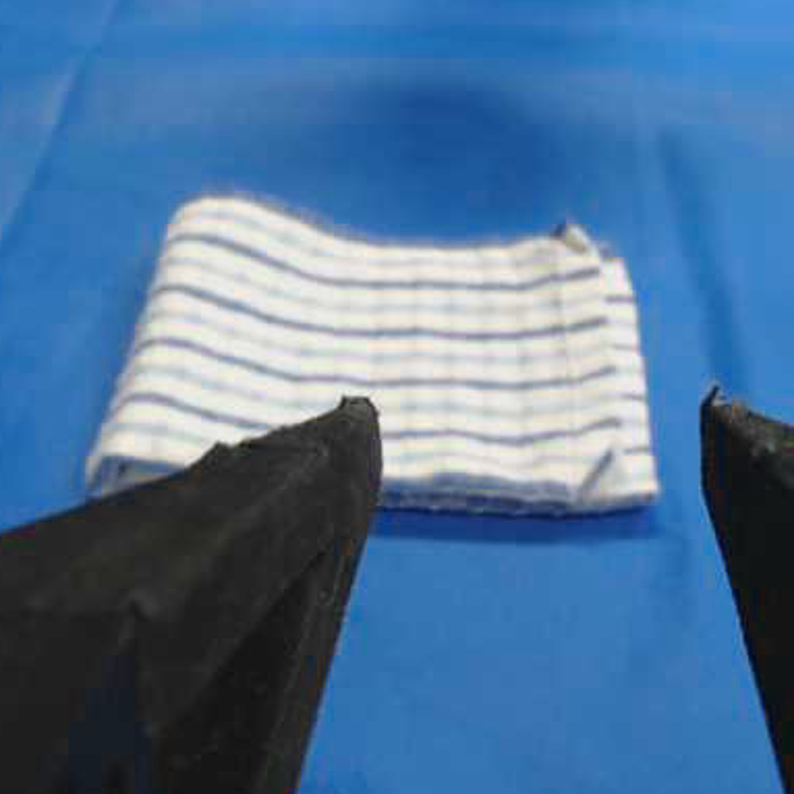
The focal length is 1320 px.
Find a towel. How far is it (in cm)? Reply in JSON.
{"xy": [386, 353], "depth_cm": 48.0}
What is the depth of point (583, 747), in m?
0.37
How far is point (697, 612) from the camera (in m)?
0.41
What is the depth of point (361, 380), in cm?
46.8
